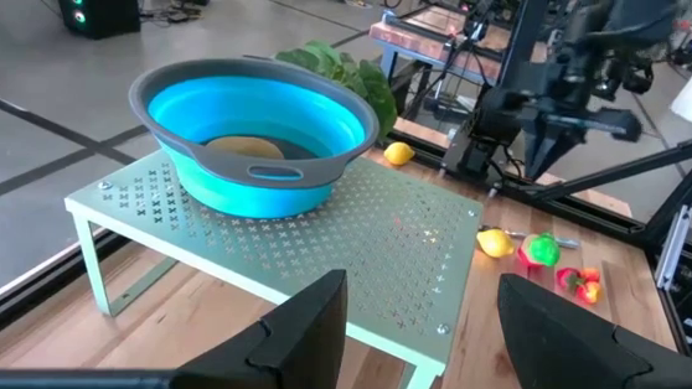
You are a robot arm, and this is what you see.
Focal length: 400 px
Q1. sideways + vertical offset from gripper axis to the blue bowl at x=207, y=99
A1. 18.4cm to the left and 3.9cm up

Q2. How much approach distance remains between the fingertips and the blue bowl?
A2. 30.8cm

